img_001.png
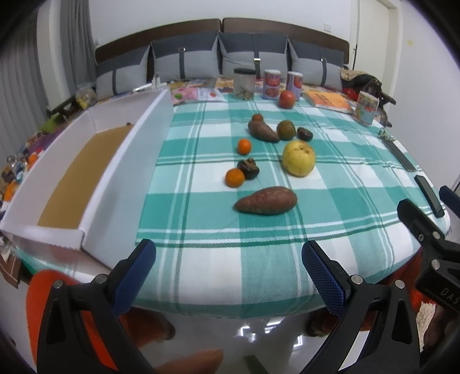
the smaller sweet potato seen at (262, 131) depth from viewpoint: 37.9 centimeters
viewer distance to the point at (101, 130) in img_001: 47.8 centimeters
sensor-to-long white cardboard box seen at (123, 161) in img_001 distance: 20.5 centimeters
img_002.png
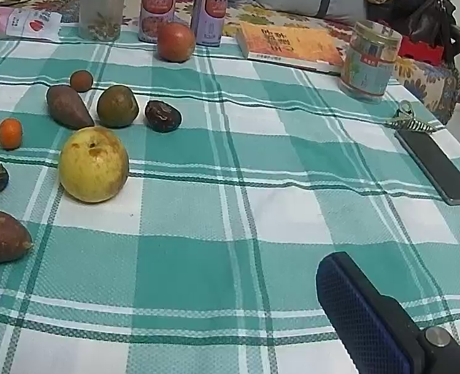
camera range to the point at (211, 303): 27.1 centimeters
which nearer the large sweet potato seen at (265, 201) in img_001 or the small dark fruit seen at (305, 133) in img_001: the large sweet potato
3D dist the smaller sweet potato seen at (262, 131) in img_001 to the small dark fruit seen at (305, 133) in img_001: 11.1 centimeters
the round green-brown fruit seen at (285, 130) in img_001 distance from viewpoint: 37.9 centimeters
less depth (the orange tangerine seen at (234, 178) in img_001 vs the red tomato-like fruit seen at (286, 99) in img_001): the orange tangerine
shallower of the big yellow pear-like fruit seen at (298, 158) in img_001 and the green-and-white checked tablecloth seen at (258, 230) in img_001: the green-and-white checked tablecloth
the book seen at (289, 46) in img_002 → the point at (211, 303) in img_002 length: 57.5 centimeters
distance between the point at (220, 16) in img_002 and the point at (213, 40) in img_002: 4.9 centimeters
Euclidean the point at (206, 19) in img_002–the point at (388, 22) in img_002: 105.7 centimeters
